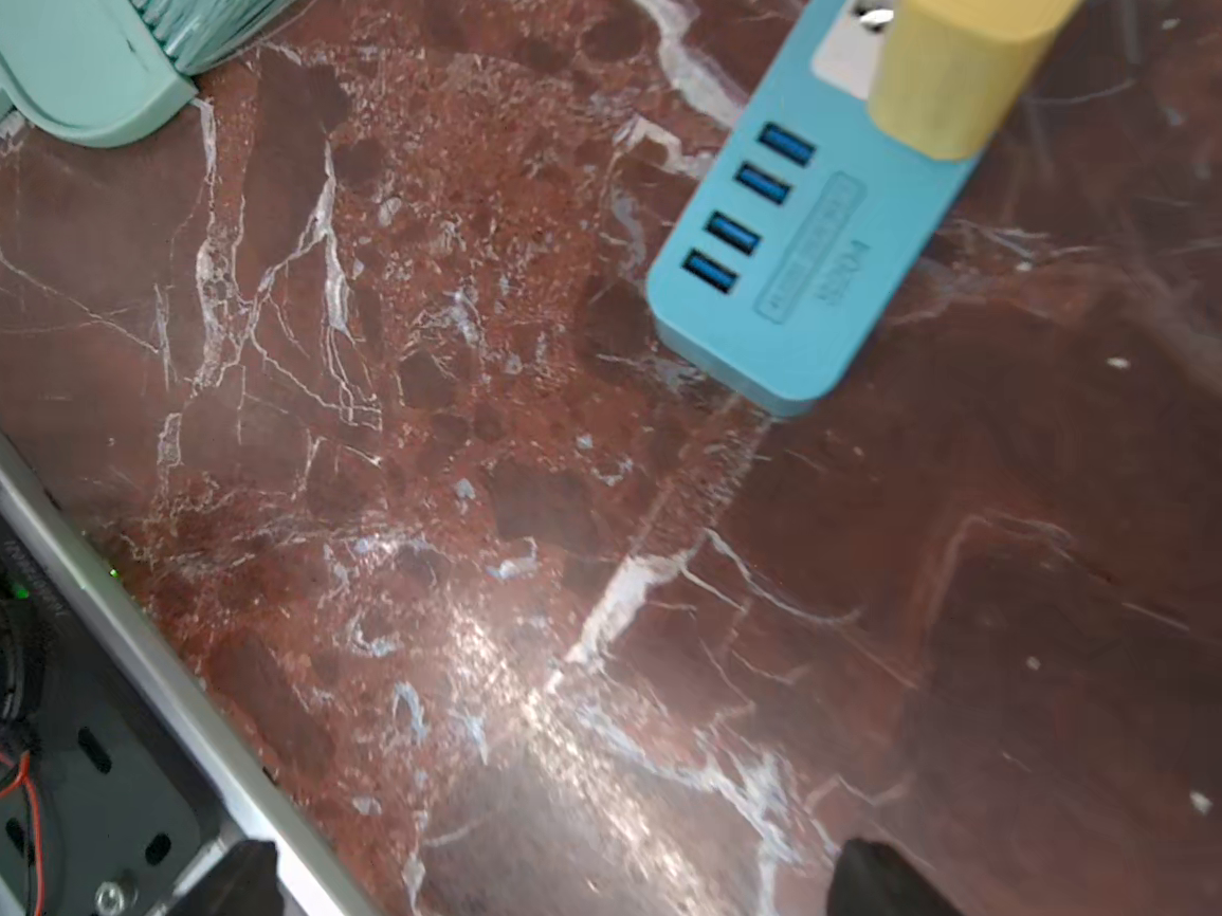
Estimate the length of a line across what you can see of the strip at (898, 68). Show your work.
True size ≈ 5.1 cm
Edge pixels: (804, 8), (994, 130)
Apparent size = √((994 − 804)² + (130 − 8)²) = 226 px
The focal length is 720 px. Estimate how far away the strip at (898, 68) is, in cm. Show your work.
Distance = focal length × true size ÷ apparent size = 720 × 5.1 ÷ 226 = 16.2 cm
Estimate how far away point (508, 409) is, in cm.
20.7
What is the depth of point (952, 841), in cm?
17.8
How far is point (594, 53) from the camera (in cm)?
20.3
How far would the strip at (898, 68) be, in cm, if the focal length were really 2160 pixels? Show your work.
Distance = focal length × true size ÷ apparent size = 2160 × 5.1 ÷ 226 = 48.7 cm
